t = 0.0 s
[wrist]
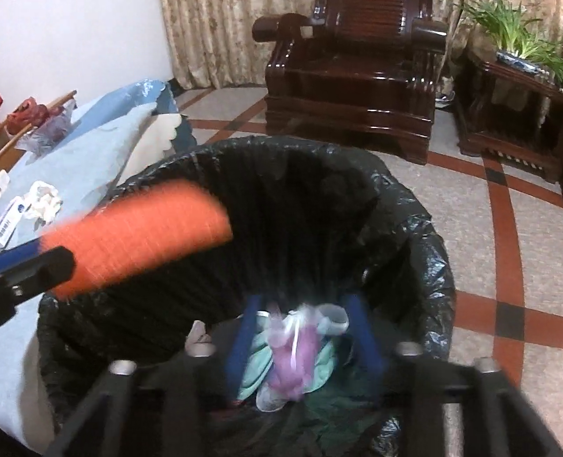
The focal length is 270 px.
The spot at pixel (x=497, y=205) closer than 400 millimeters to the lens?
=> No.
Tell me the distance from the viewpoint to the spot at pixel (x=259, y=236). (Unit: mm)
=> 346
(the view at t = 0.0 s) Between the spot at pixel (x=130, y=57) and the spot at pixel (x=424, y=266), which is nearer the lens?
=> spot at pixel (x=424, y=266)
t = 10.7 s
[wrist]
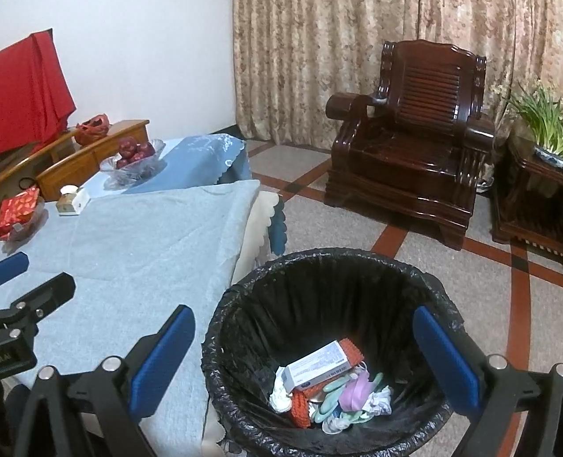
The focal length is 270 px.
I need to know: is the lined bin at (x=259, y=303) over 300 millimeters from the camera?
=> Yes.
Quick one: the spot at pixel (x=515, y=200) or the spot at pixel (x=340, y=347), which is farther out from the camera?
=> spot at pixel (x=515, y=200)
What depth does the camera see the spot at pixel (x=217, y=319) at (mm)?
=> 352
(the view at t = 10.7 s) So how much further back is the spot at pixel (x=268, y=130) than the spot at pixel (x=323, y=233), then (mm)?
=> 1226
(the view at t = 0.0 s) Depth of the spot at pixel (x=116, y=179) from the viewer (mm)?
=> 342
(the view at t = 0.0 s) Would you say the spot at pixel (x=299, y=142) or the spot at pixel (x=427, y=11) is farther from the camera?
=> spot at pixel (x=427, y=11)
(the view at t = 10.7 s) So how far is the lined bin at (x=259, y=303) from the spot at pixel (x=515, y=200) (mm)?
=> 1382
